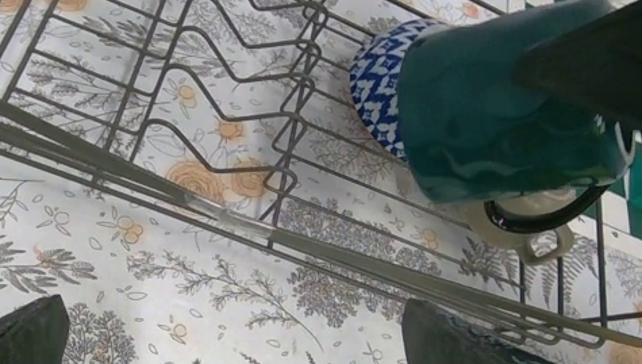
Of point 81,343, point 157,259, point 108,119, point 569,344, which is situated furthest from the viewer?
point 569,344

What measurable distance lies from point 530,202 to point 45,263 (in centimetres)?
26.6

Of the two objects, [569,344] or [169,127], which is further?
[569,344]

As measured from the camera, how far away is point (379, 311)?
0.391 metres

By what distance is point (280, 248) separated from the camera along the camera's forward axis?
0.377 m

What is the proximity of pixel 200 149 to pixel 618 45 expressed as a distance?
241 millimetres

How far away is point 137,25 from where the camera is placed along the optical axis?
1.319ft

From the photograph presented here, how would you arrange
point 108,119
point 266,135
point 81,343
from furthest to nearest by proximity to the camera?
point 266,135 > point 108,119 > point 81,343

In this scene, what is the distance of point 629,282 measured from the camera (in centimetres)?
51.9

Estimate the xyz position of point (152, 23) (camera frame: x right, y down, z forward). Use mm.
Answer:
(-119, -111, 406)

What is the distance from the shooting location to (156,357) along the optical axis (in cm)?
31.0

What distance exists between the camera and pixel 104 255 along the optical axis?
0.321 metres

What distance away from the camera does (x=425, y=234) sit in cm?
43.9

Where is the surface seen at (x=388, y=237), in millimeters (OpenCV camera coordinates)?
(46, 40, 422)

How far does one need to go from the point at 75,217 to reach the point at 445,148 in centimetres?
20.7

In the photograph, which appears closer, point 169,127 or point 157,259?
point 157,259

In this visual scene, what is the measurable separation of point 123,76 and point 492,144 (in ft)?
0.784

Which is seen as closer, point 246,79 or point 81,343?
point 81,343

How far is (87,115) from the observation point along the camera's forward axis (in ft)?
1.161

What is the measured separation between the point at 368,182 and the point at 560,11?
0.194 m

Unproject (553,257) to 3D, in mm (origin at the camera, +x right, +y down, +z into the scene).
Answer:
(152, 51, 405)

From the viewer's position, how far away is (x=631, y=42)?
0.755 ft

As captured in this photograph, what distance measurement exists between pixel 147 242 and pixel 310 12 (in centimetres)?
24.4
